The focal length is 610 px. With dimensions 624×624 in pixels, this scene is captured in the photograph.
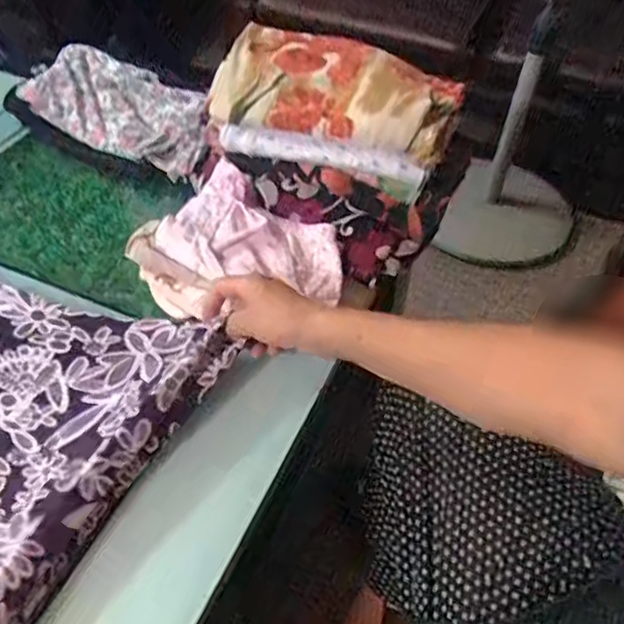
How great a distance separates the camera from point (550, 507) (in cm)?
50.7

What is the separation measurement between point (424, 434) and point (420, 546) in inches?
4.03

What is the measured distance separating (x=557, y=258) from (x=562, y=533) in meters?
0.958

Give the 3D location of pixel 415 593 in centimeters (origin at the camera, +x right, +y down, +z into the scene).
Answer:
(8.9, 24.3, 52.6)

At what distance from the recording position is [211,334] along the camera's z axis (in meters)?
0.546

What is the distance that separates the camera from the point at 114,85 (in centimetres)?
86.9

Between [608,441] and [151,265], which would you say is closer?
[608,441]

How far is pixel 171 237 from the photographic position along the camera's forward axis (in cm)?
64.0

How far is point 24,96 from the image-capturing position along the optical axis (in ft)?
2.749

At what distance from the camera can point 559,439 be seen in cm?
39.4

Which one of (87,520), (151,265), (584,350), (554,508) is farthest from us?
(151,265)

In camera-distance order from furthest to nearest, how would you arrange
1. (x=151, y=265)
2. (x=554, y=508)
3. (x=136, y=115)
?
(x=136, y=115) > (x=151, y=265) > (x=554, y=508)

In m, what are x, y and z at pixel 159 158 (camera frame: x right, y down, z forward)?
(-0.193, -0.194, 0.769)

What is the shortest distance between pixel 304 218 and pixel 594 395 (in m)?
0.406

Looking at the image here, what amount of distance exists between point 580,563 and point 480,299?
87.7cm

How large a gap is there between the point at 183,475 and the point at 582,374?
1.359 ft

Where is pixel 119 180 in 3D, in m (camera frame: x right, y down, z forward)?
(-0.256, -0.175, 0.812)

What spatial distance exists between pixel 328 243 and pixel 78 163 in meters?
0.396

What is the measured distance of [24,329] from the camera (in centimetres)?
60.5

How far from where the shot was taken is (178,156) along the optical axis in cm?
77.8

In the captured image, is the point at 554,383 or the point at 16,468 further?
the point at 16,468

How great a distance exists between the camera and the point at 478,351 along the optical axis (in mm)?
418

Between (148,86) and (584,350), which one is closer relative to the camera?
(584,350)
